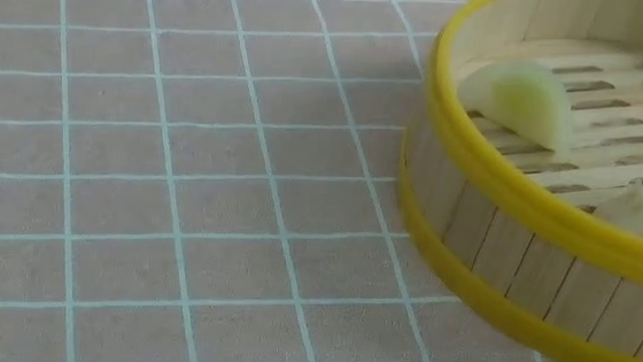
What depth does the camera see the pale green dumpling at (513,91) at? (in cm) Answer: 48.0 centimeters.
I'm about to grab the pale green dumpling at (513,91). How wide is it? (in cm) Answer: 3.1 centimeters.
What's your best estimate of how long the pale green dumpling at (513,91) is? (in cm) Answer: 5.0 centimeters.
